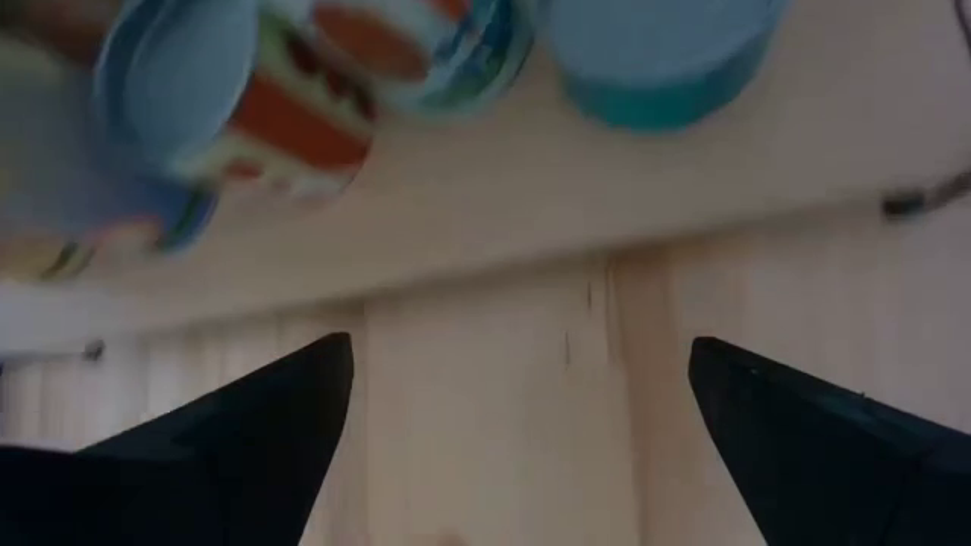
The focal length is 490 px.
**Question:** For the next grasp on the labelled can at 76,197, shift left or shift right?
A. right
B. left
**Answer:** B.

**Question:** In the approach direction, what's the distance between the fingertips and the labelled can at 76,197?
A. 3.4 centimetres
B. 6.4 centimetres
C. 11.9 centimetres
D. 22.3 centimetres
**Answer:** B.

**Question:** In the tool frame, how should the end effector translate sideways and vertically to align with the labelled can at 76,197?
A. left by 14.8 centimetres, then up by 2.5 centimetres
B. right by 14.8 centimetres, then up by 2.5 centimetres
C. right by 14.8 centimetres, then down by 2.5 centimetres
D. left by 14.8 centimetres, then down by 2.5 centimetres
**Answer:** A.

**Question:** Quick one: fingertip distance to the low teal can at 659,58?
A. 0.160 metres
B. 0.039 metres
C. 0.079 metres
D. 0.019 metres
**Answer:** C.

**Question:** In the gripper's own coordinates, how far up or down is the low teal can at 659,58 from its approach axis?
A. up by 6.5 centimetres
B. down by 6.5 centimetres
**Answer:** A.

